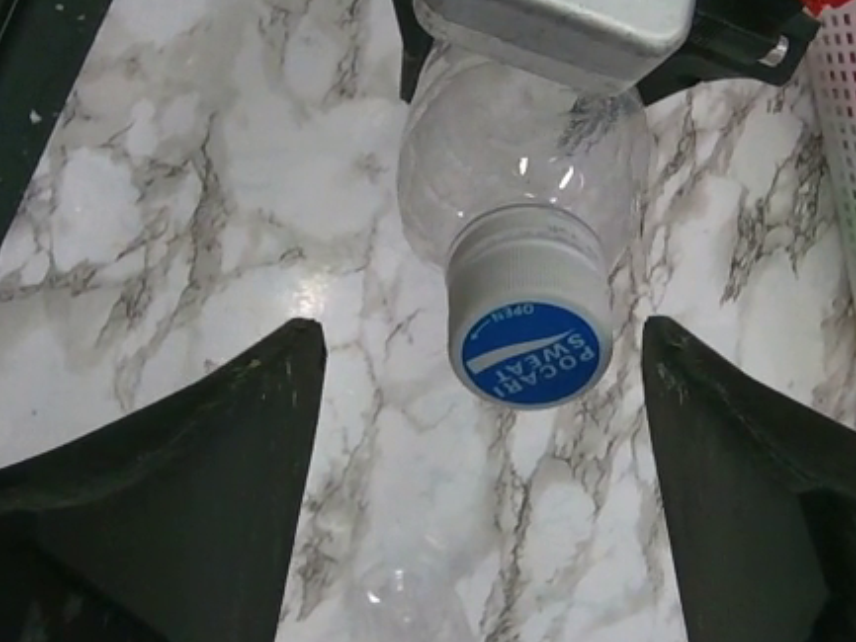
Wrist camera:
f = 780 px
Q1. A scanner reads this picture one horizontal line at a time, beginning with the bottom line. Which of the cap located at (x=526, y=275) or the bottle located at (x=520, y=176) does it reach first?
(A) the cap (B) the bottle
A1. (A)

Q2. Put a dot at the midpoint of the bottle located at (x=520, y=176) and the marble: is the bottle located at (x=520, y=176) to the dot's left or right?
(A) left (B) right
A2. (B)

Q3. Trimming the image upward from its lower edge, which of the cap located at (x=526, y=275) or the bottle located at (x=520, y=176) is the first to be trimmed off?
(A) the bottle (B) the cap
A3. (B)

Q4. Rotating the image by a full turn, which half holds the marble, right or left?
(A) left (B) right
A4. (A)

Q5. Would a student be correct in claiming the camera is closer to the marble than to the bottle located at (x=520, y=176)?
(A) no (B) yes
A5. (A)

